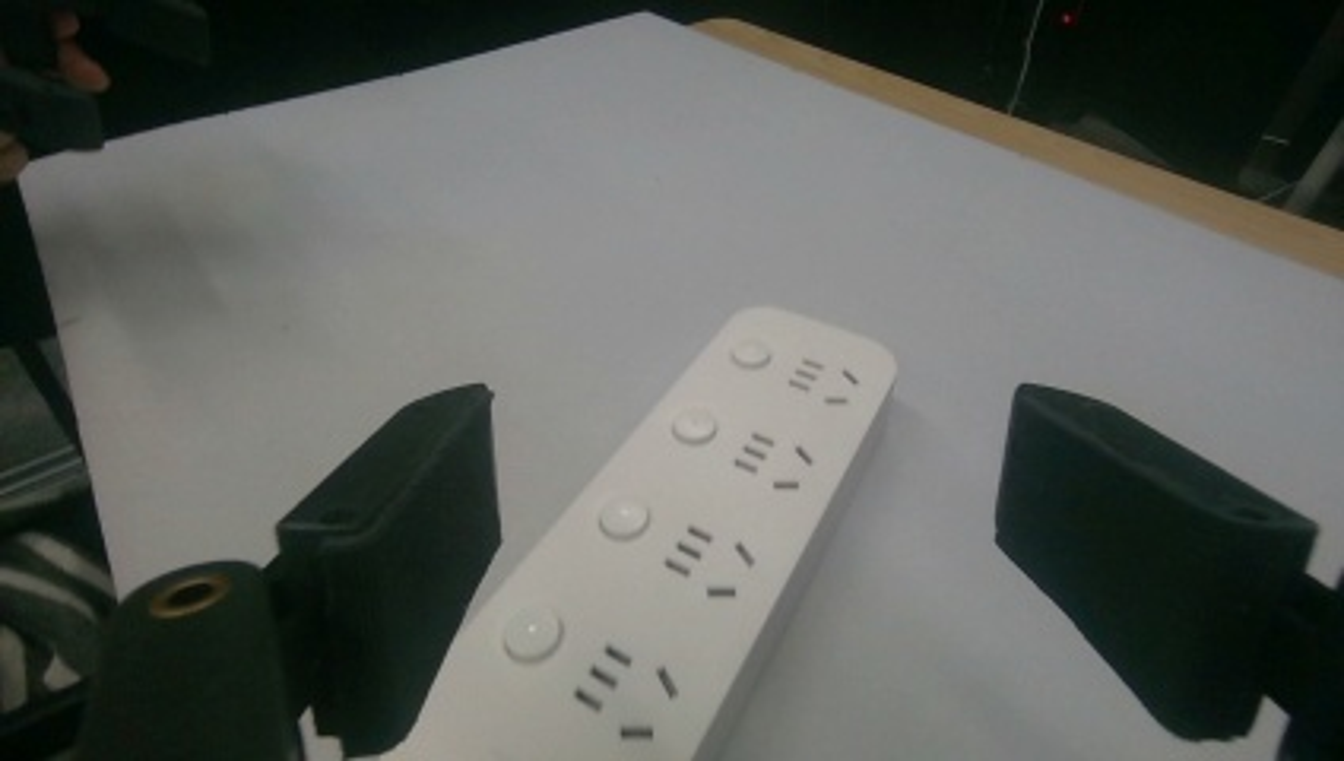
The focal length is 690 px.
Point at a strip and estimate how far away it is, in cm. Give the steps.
Location: (698, 524)
Edge pixels: (566, 513), (762, 629)
Size in pixels = √((762 − 566)² + (629 − 513)²) = 228 px
Actual size ≈ 6.6 cm
Distance = focal length × actual size / size in pixels = 690 × 6.6 / 228 = 20.0 cm
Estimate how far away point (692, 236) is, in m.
0.38
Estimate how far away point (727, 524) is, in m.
0.20
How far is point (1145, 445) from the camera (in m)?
0.08
